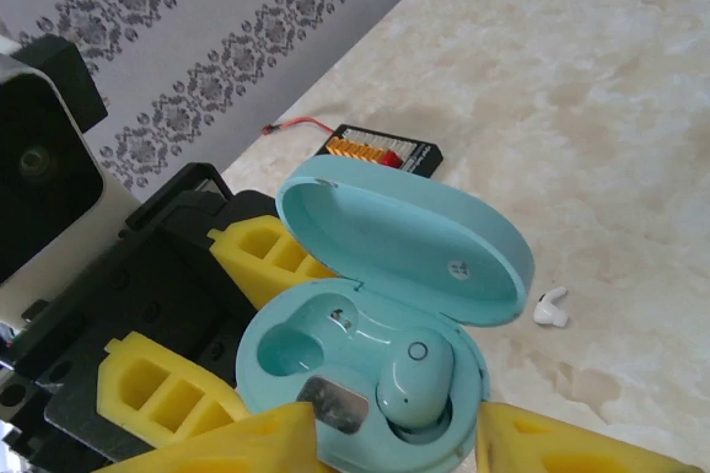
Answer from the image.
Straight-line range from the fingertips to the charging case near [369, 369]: 16 mm.
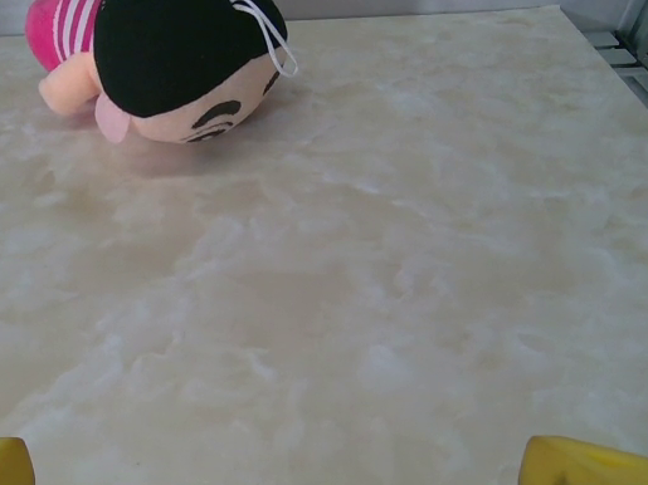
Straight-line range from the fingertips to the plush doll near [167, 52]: 218 mm.
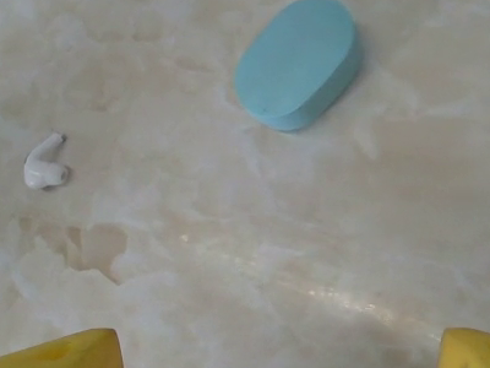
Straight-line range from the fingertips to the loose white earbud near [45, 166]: 208 mm.
